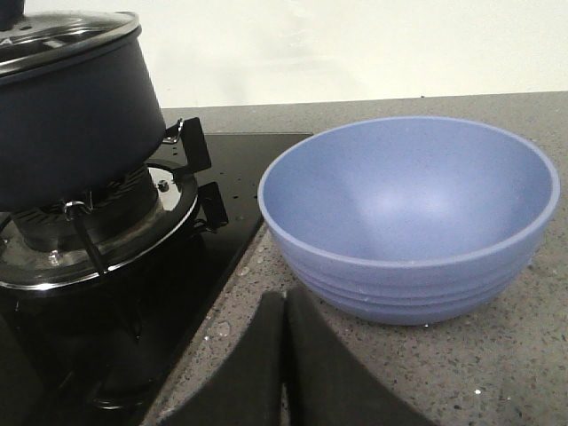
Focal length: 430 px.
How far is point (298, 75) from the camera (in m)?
0.55
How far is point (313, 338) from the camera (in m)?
0.09
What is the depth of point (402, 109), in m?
0.48
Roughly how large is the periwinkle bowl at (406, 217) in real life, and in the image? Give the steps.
Physical size ≈ 12.1 cm
Edges: (265, 220), (548, 220)
Size in pixels = 548 − 265 = 283 px
